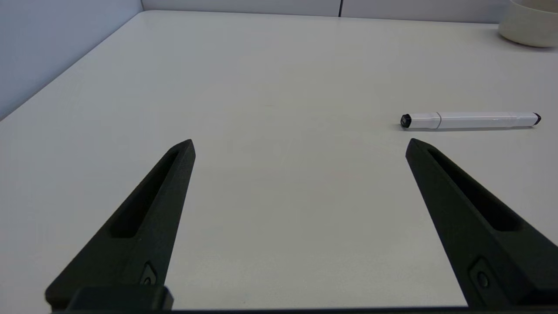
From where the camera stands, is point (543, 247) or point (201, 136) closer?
point (543, 247)

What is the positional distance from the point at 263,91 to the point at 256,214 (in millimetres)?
196

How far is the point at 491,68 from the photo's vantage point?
1.419 feet

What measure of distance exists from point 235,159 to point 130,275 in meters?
0.201

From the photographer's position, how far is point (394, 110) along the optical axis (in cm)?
33.4

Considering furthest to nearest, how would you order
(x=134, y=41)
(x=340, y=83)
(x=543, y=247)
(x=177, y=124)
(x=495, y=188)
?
(x=134, y=41) → (x=340, y=83) → (x=177, y=124) → (x=495, y=188) → (x=543, y=247)

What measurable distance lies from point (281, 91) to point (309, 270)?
24.2 cm

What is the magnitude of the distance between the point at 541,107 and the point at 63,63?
646 millimetres

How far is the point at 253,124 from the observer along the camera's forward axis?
1.013ft

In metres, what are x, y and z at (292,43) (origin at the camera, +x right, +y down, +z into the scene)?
(0.016, -0.205, 0.491)

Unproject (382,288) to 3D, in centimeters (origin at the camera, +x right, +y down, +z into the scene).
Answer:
(6.3, 8.1, 17.8)

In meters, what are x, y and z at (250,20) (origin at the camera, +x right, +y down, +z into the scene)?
(-0.068, -0.291, 0.580)

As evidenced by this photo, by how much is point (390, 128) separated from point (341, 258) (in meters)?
0.171

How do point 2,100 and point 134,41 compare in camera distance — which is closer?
point 2,100

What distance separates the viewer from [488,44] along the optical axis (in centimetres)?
51.2

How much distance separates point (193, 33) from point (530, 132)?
1.737ft

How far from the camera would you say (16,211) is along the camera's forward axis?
0.215 metres

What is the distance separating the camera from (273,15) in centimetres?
60.7

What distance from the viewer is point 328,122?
1.027 ft

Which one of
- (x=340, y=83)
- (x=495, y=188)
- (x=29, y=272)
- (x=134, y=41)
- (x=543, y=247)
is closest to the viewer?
(x=543, y=247)

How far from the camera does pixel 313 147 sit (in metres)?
0.280

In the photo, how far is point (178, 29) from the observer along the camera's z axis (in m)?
0.537

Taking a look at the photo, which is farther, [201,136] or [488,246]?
[201,136]
